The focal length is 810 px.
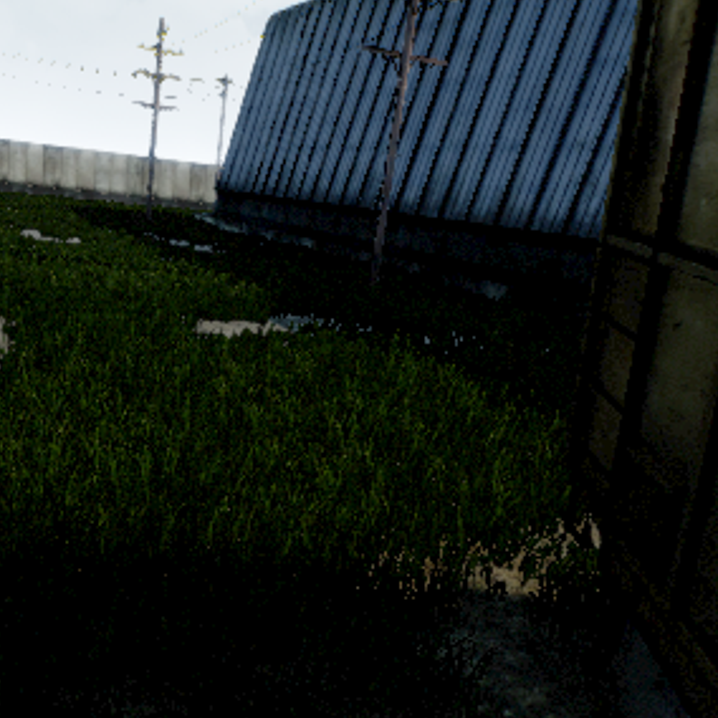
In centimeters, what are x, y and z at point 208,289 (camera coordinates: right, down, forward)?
(-343, -149, 1781)

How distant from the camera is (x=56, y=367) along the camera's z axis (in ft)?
27.9

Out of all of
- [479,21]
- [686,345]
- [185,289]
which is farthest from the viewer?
[479,21]

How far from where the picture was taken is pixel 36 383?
735 cm

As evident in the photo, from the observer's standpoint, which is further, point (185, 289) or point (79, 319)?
point (185, 289)

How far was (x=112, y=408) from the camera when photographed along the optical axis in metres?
7.88

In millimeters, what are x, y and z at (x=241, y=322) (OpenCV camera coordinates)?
(-2346, -662, 15496)

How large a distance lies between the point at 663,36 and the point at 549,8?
74.4 feet

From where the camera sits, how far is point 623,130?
4797 millimetres

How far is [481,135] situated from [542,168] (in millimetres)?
3511

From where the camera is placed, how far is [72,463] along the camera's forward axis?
5.43 m

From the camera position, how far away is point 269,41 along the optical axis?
45355mm

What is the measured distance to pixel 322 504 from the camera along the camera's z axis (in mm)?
5630

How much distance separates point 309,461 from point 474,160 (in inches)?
827

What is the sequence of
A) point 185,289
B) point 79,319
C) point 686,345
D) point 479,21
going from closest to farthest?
point 686,345, point 79,319, point 185,289, point 479,21

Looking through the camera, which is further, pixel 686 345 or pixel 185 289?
pixel 185 289

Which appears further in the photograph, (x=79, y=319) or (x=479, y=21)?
(x=479, y=21)

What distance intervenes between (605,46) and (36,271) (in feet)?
51.7

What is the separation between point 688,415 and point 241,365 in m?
6.87

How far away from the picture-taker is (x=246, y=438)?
24.5 feet

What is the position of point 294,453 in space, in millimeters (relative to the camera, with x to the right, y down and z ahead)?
(-580, 819, 6774)

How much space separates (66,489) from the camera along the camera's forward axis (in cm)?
532

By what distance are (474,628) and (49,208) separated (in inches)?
1599
